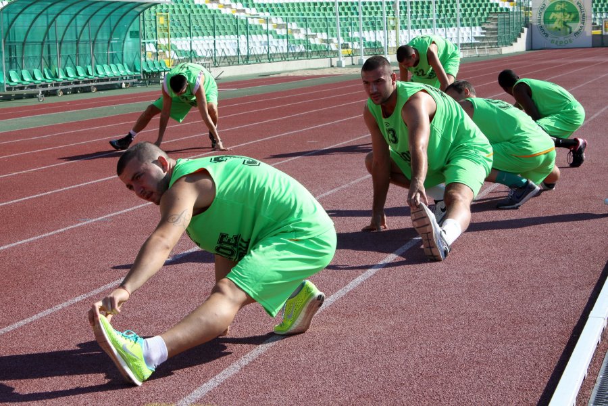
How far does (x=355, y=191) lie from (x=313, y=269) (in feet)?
13.9

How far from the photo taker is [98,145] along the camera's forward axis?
41.9 feet

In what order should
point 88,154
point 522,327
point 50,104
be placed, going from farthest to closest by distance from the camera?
point 50,104 > point 88,154 > point 522,327

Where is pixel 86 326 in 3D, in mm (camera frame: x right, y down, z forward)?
(-1161, 659, 4320)

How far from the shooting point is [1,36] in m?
22.7

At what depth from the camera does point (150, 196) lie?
3.57 meters

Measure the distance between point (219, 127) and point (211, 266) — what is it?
31.0ft

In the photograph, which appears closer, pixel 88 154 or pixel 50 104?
pixel 88 154

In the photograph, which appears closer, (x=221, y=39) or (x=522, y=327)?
(x=522, y=327)

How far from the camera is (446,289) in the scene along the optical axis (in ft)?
15.4

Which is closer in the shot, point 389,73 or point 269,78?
point 389,73

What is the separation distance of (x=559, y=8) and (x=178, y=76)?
171 feet

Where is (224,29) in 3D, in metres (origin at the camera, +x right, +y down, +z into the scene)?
(-3.74, -8.16, 38.06)

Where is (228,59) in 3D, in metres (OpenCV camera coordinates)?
(-3.33, -6.26, 35.38)

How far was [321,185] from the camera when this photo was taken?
8.37 metres

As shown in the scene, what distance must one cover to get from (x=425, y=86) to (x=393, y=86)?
0.31 meters

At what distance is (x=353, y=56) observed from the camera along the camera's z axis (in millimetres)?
43000

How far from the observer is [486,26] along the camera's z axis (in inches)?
2157

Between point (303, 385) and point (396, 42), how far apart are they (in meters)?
41.3

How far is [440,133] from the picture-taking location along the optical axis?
5.72m

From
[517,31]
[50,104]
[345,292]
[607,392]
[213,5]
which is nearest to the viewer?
[607,392]

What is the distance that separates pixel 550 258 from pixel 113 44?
2469cm

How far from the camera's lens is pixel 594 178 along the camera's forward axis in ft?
26.6
